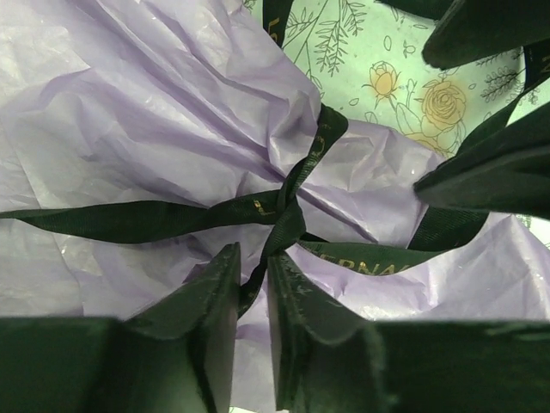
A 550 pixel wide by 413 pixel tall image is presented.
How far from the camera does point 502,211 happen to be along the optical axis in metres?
0.11

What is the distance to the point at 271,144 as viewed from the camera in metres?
0.16

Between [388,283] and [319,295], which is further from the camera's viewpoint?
[388,283]

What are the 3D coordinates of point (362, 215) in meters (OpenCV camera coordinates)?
(0.039, 0.004, 0.170)

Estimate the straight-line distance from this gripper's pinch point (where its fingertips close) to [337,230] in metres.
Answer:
0.04

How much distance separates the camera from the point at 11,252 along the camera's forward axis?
0.17m

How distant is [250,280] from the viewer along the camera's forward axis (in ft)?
0.52

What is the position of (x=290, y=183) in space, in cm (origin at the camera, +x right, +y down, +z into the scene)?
(0.6, -0.9, 15.4)

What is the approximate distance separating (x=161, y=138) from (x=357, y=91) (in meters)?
0.12

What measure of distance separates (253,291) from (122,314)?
0.07 m

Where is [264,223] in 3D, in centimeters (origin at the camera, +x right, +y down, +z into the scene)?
(-0.5, 0.7, 16.2)

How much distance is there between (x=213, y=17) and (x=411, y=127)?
0.422 feet

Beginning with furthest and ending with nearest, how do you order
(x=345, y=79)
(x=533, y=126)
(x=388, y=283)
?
(x=345, y=79)
(x=388, y=283)
(x=533, y=126)

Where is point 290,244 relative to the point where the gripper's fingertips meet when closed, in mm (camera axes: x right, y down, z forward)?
(15, -4, 6)

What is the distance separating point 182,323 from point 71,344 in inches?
1.70

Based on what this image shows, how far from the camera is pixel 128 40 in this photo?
0.500ft

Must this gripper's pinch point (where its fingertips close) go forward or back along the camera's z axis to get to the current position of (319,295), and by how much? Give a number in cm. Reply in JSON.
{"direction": "back", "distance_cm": 5.6}

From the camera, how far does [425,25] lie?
0.720 feet

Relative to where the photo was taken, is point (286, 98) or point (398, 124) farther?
point (398, 124)

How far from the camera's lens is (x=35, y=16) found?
14.8 cm

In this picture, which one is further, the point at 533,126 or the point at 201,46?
the point at 201,46

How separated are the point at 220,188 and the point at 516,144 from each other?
11.1 cm

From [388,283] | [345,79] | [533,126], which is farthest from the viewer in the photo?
[345,79]

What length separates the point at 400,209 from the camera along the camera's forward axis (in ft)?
0.58

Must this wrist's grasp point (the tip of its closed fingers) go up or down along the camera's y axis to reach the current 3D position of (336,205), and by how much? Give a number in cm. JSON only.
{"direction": "up", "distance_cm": 2.1}

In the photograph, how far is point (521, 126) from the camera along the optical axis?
0.268 feet

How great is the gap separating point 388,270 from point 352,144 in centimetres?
5.8
